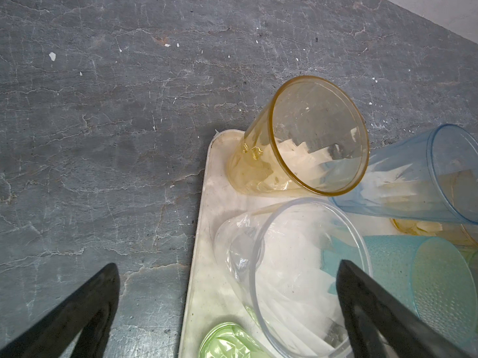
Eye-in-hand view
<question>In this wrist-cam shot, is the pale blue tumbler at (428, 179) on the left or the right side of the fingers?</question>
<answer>Easy: right.</answer>
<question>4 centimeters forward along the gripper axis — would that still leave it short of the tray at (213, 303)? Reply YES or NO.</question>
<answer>YES</answer>
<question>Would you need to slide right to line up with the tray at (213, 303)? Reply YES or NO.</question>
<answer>NO</answer>
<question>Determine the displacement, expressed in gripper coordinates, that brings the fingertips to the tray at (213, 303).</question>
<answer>It's 0.7 inches to the left, 5.9 inches down and 3.1 inches forward in the gripper's frame.</answer>
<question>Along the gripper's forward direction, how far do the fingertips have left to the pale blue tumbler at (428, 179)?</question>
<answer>3.6 inches.</answer>
